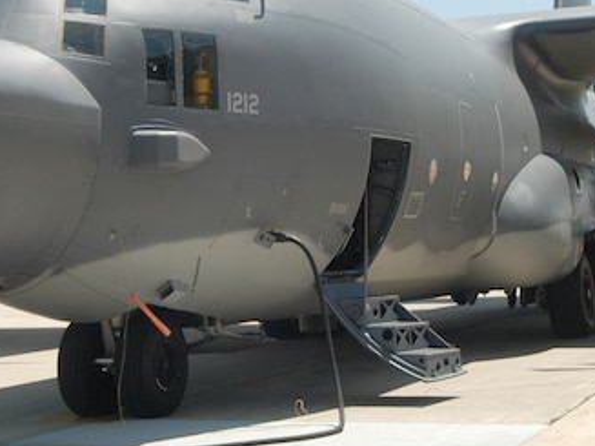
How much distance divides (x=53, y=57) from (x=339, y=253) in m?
3.81

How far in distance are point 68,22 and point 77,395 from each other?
3.18 m

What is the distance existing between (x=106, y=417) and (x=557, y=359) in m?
5.85

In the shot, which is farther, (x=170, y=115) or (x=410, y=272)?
(x=410, y=272)

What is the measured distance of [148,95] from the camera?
324 inches

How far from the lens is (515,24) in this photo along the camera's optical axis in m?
15.2

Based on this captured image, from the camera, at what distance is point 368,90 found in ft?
33.5

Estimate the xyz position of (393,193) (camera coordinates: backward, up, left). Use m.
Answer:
(-10.92, 0.27, -0.89)

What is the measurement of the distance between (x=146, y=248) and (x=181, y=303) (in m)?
0.81

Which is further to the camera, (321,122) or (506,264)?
(506,264)

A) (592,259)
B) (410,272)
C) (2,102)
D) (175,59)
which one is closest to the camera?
(2,102)

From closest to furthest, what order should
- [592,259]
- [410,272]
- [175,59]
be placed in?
[175,59]
[410,272]
[592,259]

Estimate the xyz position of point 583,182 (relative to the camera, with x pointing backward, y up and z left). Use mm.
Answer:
(-16143, 553, -3895)

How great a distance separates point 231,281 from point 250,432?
1286 millimetres

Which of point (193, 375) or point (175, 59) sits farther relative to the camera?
point (193, 375)

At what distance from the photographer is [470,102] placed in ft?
41.3

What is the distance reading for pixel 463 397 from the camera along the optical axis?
10.3 m

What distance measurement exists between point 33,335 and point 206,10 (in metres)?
12.0

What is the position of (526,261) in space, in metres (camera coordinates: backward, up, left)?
(-13.96, -0.44, -2.69)

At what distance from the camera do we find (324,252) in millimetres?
10138

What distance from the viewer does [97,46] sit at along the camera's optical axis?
26.2 ft

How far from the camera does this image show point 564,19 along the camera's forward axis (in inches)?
600

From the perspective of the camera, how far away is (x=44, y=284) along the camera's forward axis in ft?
26.6
